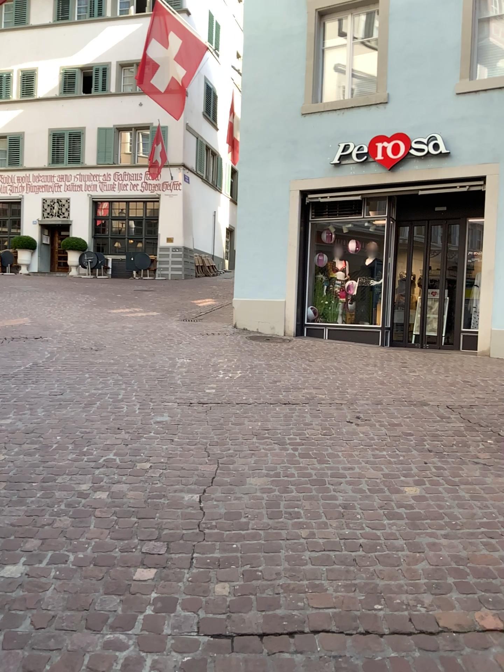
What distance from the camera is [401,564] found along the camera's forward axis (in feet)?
8.14

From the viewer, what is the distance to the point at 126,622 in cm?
209

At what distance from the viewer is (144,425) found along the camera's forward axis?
4.25 metres

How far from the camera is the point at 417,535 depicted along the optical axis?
2.72 m

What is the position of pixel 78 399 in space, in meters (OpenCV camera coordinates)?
(-1.51, 0.56, 4.82)

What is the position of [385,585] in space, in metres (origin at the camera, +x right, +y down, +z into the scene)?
(0.55, 1.05, 2.33)

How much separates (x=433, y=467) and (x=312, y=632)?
1.76 m

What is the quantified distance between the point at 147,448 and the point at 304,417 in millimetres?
1382

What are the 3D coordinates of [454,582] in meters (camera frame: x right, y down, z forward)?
(0.85, 1.05, 2.35)

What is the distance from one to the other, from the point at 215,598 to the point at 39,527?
3.40 ft

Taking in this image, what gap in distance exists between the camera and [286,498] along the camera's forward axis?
122 inches

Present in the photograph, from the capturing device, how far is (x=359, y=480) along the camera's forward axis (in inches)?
132

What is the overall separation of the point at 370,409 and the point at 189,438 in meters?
1.64

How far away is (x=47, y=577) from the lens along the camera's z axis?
2338 millimetres

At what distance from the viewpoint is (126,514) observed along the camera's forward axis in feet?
9.47

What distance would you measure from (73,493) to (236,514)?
932 millimetres

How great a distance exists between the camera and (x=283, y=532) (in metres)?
2.75
